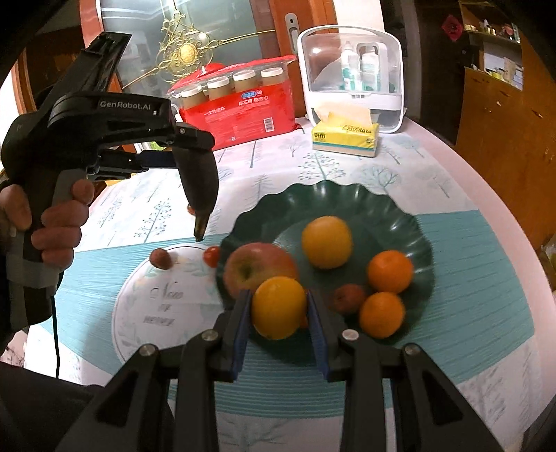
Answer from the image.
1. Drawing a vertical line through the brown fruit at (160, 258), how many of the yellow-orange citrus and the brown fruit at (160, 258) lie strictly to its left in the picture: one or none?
none
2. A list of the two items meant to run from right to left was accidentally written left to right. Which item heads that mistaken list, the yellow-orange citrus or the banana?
the banana
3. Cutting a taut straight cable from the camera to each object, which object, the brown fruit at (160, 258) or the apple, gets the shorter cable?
the apple
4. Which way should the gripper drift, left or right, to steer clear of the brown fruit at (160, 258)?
right
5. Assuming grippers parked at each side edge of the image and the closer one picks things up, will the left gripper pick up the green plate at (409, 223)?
no
